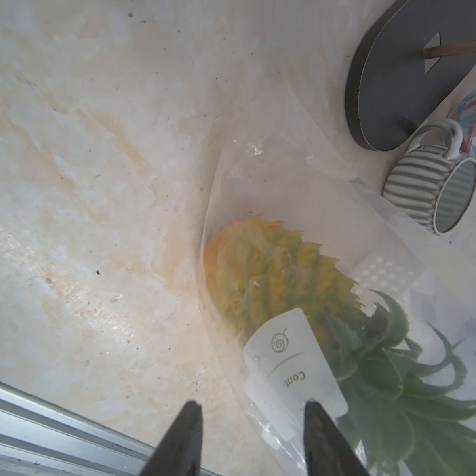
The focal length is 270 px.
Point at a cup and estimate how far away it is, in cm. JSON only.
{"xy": [431, 179], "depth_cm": 30.9}
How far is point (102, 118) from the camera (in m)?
0.192
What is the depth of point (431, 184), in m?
0.309
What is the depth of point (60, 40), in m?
0.166
